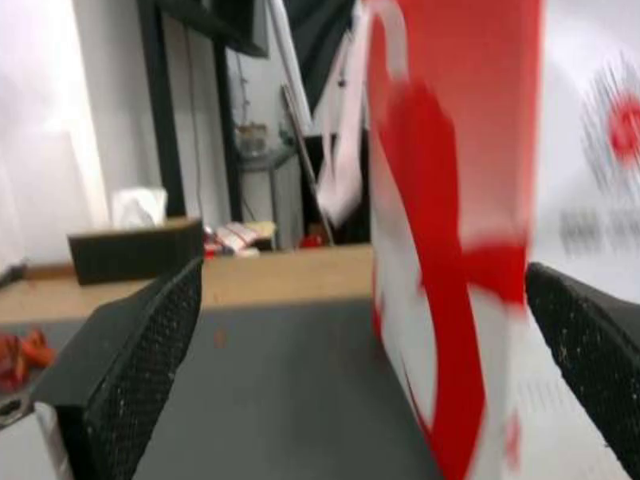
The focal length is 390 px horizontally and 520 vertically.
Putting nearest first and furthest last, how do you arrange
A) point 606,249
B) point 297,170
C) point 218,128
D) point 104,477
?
point 104,477 → point 606,249 → point 218,128 → point 297,170

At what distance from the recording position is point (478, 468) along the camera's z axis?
8.42 inches

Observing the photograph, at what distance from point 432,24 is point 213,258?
70.9 centimetres

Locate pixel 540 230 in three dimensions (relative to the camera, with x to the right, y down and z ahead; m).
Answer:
(0.099, -0.003, 0.170)

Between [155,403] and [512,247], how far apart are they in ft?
0.508

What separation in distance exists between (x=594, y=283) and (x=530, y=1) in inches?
3.94

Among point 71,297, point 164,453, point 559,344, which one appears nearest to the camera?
point 559,344

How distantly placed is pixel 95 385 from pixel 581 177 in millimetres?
188

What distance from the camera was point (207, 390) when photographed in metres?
0.424

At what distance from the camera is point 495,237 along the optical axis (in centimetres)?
18.5

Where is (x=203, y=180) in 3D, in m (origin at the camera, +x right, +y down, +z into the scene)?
(-0.366, -0.140, 1.239)

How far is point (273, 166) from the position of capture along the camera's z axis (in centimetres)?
194.3

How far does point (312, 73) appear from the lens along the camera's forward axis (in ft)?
4.611

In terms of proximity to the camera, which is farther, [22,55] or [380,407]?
[22,55]

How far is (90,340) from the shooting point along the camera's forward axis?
0.278 feet

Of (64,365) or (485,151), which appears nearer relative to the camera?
(64,365)

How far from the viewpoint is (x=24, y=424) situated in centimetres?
6.6

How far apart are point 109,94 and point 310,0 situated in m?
0.771

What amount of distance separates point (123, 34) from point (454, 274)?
0.985m

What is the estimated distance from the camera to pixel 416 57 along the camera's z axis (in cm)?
23.0

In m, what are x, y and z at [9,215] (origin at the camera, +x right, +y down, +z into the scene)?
(-0.686, -0.040, 0.872)

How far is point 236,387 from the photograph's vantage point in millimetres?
422

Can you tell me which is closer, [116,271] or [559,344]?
[559,344]
